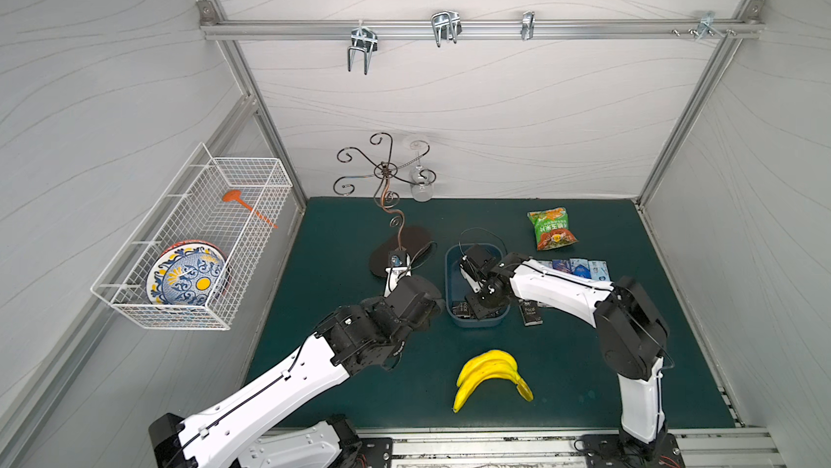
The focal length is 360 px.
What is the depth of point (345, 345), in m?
0.47
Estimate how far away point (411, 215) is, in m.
1.00
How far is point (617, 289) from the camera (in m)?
0.55
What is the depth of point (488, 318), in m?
0.83
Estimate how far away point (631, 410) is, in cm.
61.5
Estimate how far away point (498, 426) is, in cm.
79.6
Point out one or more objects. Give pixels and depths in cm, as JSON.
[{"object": "white blue tissue pack", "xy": [599, 269], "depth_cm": 102.6}, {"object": "black Face tissue pack", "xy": [531, 316], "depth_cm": 94.4}, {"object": "teal plastic storage box", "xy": [457, 287], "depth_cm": 101.2}, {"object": "green snack bag", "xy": [552, 229], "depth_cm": 109.7}, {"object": "yellow banana bunch", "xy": [499, 364], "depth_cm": 82.2}]
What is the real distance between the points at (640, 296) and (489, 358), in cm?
41.3
